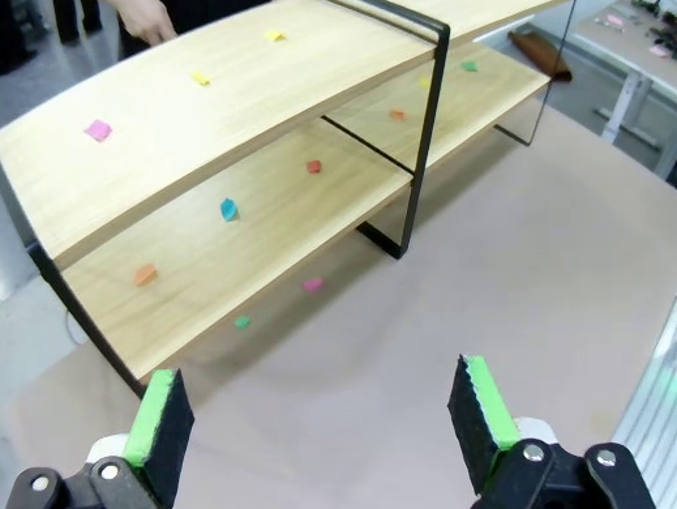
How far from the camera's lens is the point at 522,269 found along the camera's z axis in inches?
27.35

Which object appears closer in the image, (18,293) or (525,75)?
(525,75)

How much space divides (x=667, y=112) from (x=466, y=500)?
10.512 ft

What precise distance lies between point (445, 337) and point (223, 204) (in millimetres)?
337

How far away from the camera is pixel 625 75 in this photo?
2765 millimetres

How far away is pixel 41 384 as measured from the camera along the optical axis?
548mm

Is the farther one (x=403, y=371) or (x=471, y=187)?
(x=471, y=187)

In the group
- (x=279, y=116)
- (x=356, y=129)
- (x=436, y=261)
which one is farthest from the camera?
(x=436, y=261)

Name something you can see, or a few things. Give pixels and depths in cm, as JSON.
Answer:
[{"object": "table", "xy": [424, 329], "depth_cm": 62.8}]

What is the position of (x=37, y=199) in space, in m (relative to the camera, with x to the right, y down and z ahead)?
(-0.216, -0.040, 0.290)

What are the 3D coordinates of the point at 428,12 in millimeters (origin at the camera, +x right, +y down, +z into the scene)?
(105, -276, 487)

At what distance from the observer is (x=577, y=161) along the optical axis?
2.845 feet

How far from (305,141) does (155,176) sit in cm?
33.3

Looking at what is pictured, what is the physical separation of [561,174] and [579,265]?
0.22 metres

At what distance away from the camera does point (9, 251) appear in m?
1.67

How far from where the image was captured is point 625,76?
9.066 feet

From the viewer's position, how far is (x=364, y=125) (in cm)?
64.1

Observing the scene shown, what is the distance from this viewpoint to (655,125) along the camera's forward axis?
244.7cm
